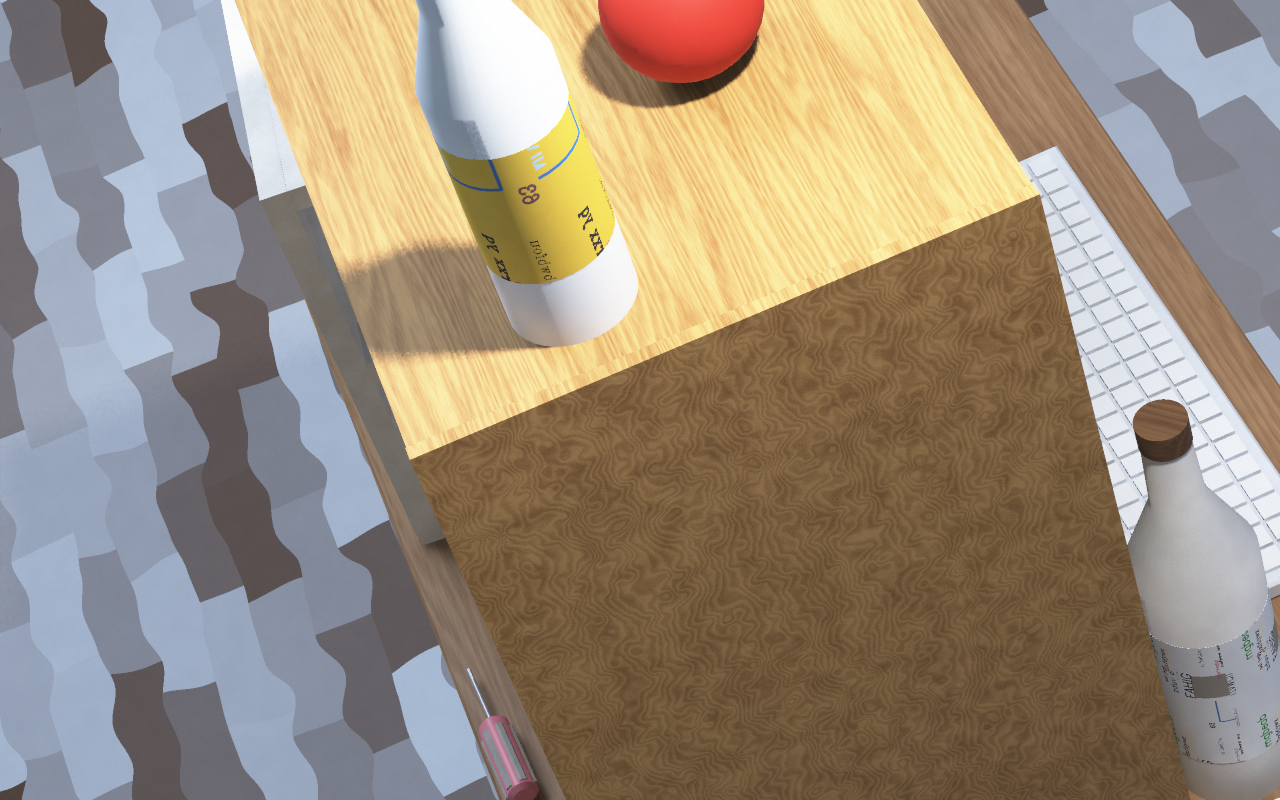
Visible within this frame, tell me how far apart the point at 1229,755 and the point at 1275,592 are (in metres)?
0.160

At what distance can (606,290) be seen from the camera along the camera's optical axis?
1.546m

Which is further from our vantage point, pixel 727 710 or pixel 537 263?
pixel 727 710

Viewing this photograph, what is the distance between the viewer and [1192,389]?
7.580ft

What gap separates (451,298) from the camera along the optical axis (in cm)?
159.8

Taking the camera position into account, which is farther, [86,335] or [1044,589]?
[86,335]

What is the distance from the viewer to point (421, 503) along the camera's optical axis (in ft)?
7.838

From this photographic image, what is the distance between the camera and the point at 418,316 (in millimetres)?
1596

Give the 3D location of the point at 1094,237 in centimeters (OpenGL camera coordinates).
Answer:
(30.8, 11.0, -242.6)

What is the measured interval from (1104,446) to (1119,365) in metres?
0.070

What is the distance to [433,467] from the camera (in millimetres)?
1543

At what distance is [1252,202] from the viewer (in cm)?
373.5

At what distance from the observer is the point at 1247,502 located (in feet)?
7.348

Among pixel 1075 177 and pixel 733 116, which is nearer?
pixel 733 116

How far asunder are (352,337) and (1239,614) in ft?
2.005

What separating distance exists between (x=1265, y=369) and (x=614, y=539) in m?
0.839

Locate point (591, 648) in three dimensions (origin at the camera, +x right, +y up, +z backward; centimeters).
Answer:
(-2.2, -11.5, -164.9)

